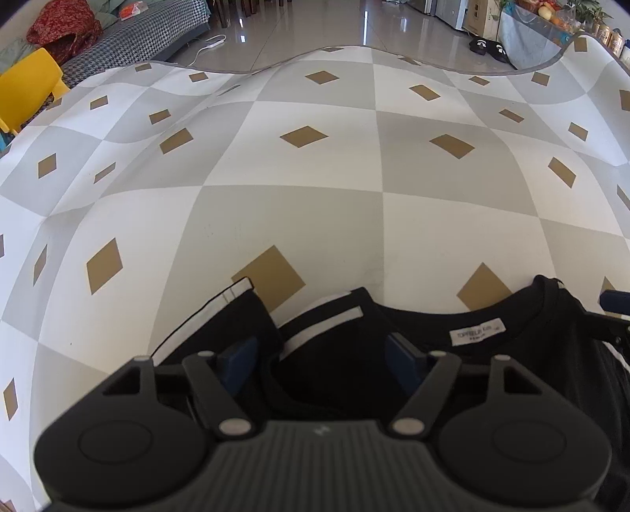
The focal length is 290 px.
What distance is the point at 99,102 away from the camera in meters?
0.418

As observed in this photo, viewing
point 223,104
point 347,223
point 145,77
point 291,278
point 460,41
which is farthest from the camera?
point 460,41

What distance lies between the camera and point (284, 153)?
0.289 m

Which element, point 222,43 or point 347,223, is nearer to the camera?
point 347,223

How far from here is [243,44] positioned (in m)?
1.223

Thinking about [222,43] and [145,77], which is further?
[222,43]

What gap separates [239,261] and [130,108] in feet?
1.725

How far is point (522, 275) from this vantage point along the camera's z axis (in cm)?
21.2

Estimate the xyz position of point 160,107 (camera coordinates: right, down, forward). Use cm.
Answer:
(-34.4, -34.9, 48.4)

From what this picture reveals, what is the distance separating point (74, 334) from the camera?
0.633ft

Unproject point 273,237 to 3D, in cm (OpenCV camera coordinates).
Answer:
(-3.8, -2.7, 23.4)

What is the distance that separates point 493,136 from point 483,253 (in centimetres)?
21.4

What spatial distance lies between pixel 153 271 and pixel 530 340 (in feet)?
0.976

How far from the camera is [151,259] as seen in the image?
0.228 m

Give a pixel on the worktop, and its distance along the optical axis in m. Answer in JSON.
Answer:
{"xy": [315, 220], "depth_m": 0.241}

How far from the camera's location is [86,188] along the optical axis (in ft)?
1.134

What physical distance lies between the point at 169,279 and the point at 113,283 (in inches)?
2.47

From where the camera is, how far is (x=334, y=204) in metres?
0.248
